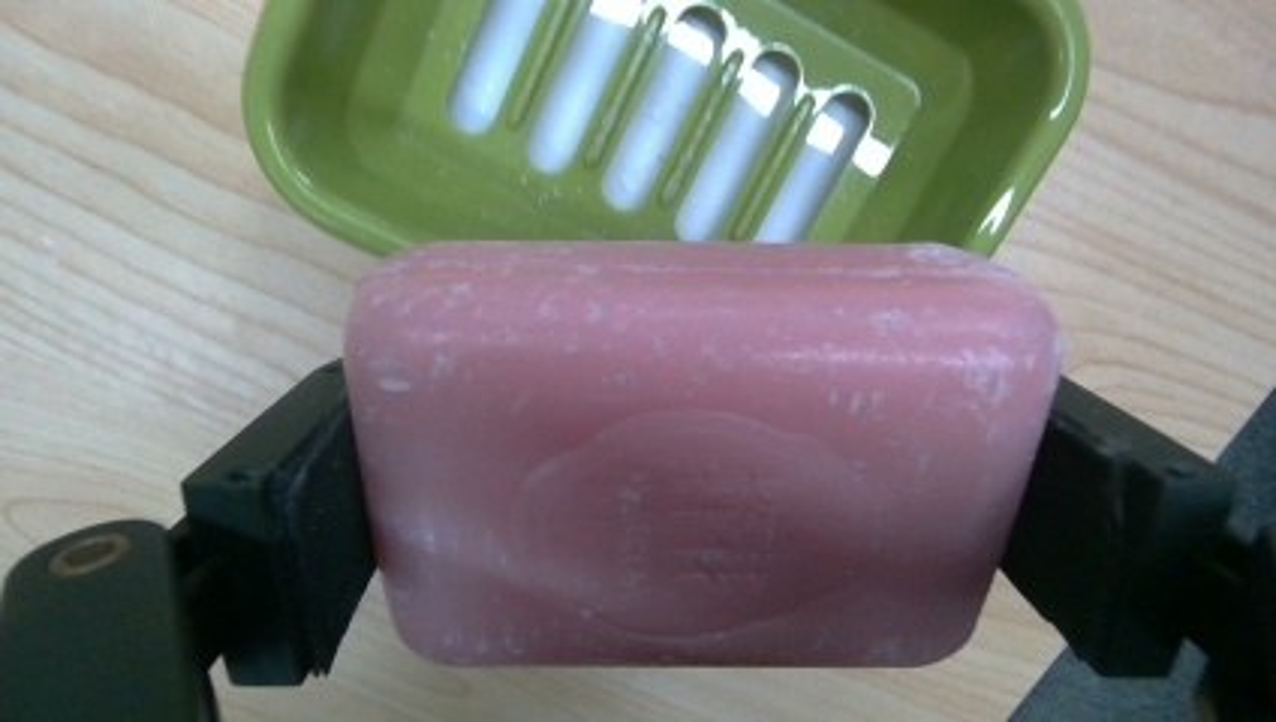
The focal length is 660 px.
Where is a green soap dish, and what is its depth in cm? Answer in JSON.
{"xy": [461, 118], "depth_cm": 13.6}
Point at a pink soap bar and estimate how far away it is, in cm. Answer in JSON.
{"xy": [696, 437], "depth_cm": 6.7}
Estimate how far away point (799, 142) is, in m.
0.137
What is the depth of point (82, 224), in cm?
14.3
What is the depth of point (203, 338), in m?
0.151
